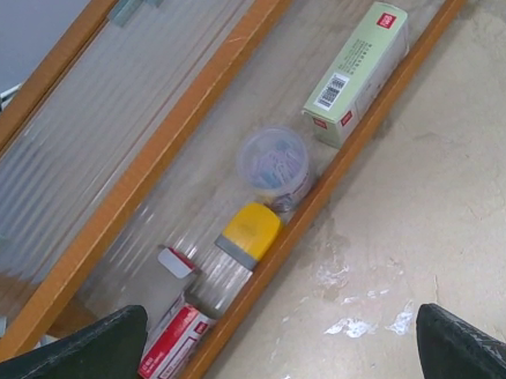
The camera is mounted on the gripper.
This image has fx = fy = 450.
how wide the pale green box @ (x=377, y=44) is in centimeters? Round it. Best guess: 5 cm.
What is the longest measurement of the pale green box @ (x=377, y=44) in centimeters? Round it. It measures roughly 12 cm.
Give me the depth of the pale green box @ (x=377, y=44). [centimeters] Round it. Around 37 cm.
